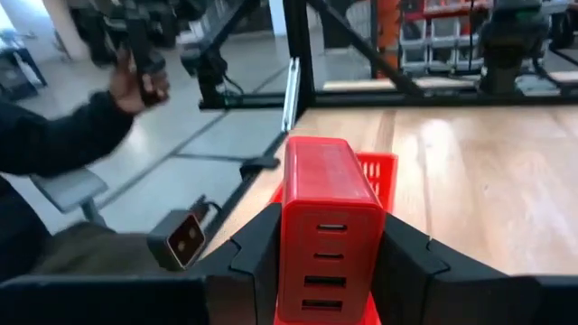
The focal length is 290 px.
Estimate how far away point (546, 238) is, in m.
0.27
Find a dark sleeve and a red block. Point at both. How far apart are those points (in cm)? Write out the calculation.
Dark sleeve: at (54, 135), depth ≈ 57.9 cm
Red block: at (326, 236), depth ≈ 8.0 cm
Offset in the image plane ≈ 48.6 cm
Depth offset = 57.9 − 8.0 = 49.9 cm
Straight-line distance = √(offset in the image plane² + depth offset²) = √(48.6² + 49.9²) = 69.7 cm
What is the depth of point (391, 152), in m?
0.44
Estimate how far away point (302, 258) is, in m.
0.08
